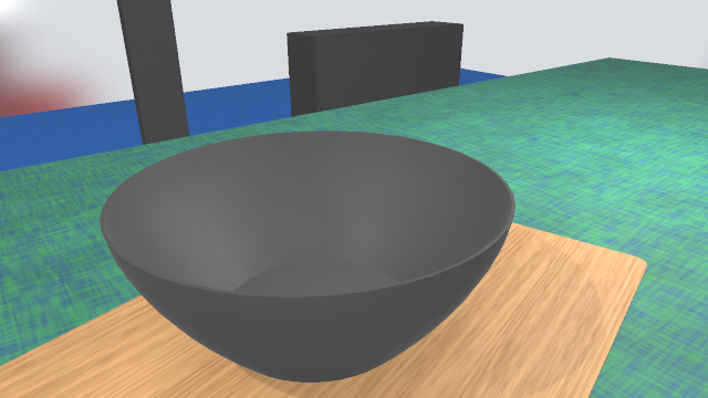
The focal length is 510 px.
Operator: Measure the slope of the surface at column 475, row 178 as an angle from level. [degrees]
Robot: 78
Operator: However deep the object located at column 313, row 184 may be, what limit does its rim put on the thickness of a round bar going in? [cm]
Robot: 23.7
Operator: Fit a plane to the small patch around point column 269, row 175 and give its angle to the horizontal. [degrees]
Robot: 64
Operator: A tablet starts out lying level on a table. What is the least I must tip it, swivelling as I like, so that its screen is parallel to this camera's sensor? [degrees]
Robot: 66
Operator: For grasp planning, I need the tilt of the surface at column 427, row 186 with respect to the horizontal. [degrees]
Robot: 65
